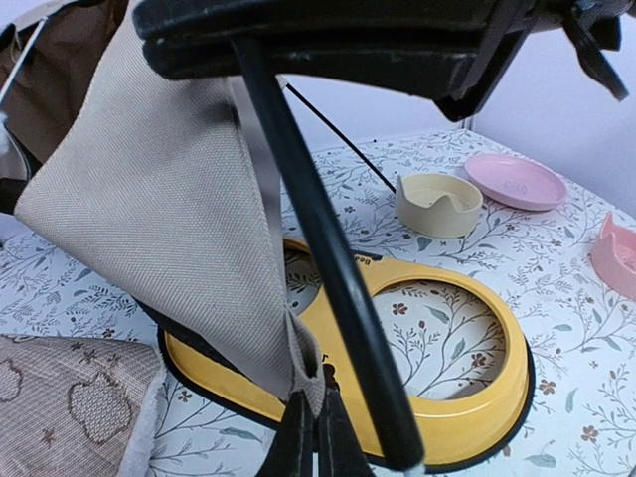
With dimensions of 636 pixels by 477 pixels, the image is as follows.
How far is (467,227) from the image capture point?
1.384 ft

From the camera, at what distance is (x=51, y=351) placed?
184 mm

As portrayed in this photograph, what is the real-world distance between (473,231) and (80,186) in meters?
0.456

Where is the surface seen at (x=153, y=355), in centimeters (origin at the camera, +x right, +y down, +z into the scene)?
(-12.6, 9.5, 23.3)

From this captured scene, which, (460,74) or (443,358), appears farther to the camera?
(443,358)

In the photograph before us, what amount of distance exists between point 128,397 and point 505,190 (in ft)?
1.966

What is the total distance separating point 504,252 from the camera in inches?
15.51

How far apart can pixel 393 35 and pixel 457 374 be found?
0.917 ft

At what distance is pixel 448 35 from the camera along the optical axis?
63 mm

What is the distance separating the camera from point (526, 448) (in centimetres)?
19.3

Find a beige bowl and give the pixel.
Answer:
(437, 204)

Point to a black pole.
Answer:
(328, 278)

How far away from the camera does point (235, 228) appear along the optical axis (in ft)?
0.335

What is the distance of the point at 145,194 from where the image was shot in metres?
0.099

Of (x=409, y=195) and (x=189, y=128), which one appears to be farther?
(x=409, y=195)

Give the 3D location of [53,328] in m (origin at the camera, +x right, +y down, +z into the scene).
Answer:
(-0.310, 0.112, 0.308)

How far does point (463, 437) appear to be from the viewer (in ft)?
0.636

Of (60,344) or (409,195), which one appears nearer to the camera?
(60,344)

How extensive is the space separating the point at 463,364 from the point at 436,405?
0.281 ft
